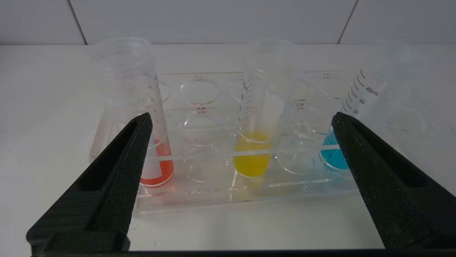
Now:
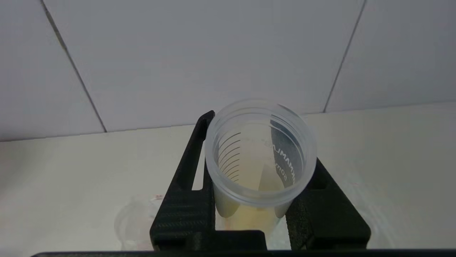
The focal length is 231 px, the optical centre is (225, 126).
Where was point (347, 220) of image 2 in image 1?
on the gripper
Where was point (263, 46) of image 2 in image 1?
out of view
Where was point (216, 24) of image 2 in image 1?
out of view
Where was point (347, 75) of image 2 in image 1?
out of view
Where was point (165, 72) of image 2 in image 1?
out of view
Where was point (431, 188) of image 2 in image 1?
[445, 111]
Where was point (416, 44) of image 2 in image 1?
out of view
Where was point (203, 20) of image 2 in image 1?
out of view
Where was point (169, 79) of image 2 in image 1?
out of view
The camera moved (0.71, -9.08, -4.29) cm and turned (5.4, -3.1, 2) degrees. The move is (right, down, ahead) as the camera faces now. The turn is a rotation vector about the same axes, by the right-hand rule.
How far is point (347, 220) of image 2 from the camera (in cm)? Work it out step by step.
Match in image 1: it moves with the camera, so can't triangulate
Depth by eye ≈ 6.7 cm
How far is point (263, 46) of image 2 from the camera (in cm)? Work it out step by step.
Match in image 1: out of view, so can't triangulate
Depth by eye ≈ 32.2 cm
